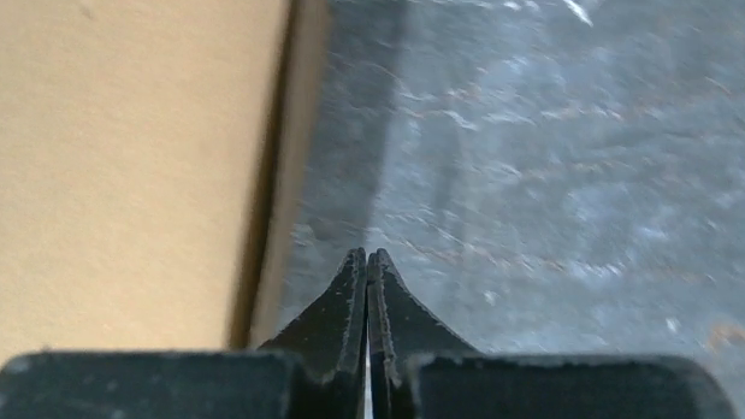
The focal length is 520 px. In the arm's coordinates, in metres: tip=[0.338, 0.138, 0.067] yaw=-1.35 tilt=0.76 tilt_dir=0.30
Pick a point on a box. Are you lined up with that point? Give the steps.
Box: pixel (96, 48)
Spot straight below the gripper: (379, 223)
Error right in the picture ≈ -0.073 m
Error up in the picture ≈ 0.058 m
Picture right, in the arm's axes = (cos(yaw), sin(yaw)) = (cos(-1.35), sin(-1.35)) = (0.219, -0.976)
Picture up, in the arm's axes = (-sin(yaw), cos(yaw)) = (0.976, 0.219)
Move = error right × picture right + error up × picture up = -0.073 × (0.219, -0.976) + 0.058 × (0.976, 0.219) = (0.041, 0.084) m
Target = tip + move = (0.338, 0.138) + (0.041, 0.084) = (0.379, 0.222) m
Distance to move = √(0.041² + 0.084²) = 0.093 m
Lined up (within 0.02 m)? 0.093 ≥ 0.02, so no
